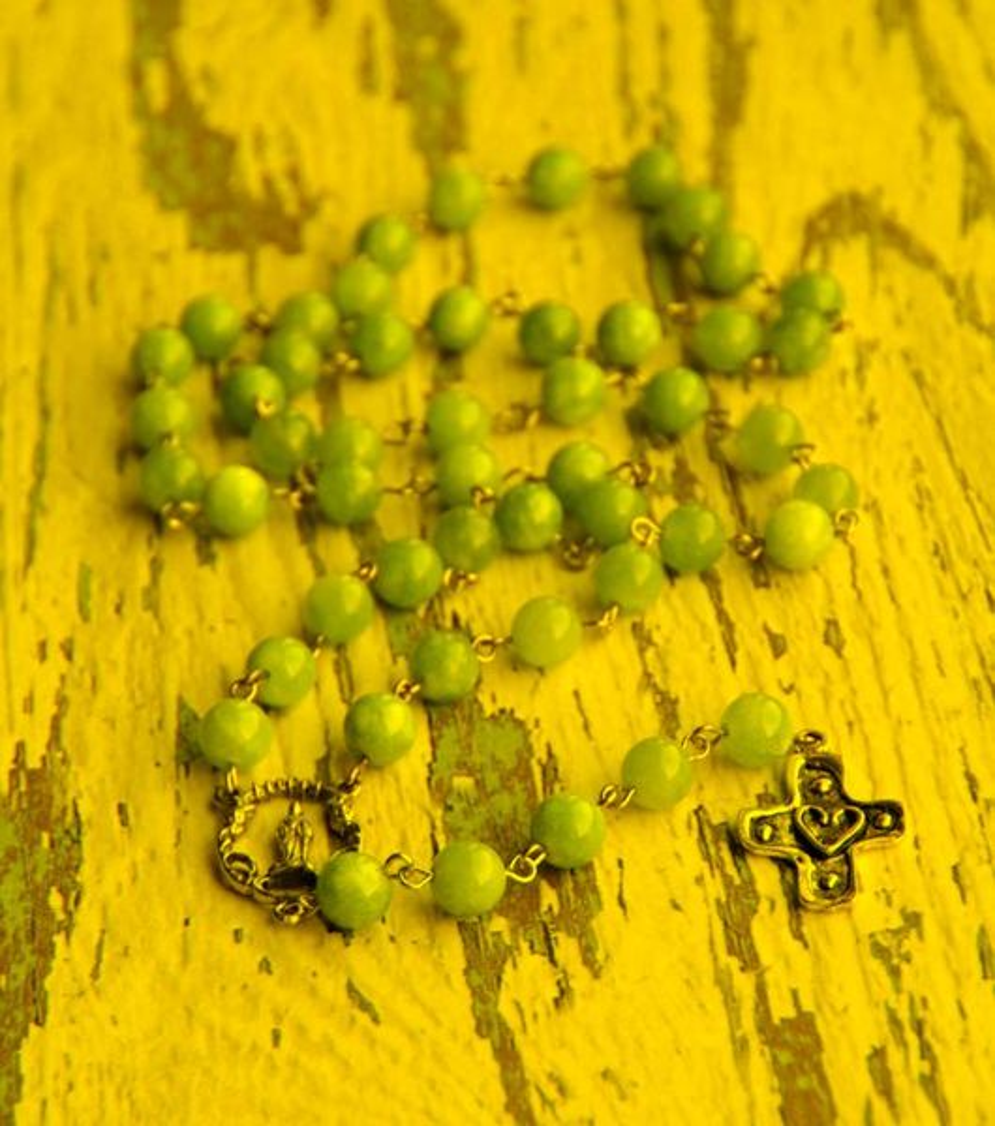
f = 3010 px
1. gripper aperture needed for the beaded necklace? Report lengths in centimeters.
roughly 10.4 cm
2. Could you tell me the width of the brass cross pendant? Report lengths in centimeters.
roughly 2.0 cm
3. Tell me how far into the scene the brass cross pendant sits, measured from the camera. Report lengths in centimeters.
roughly 33.3 cm
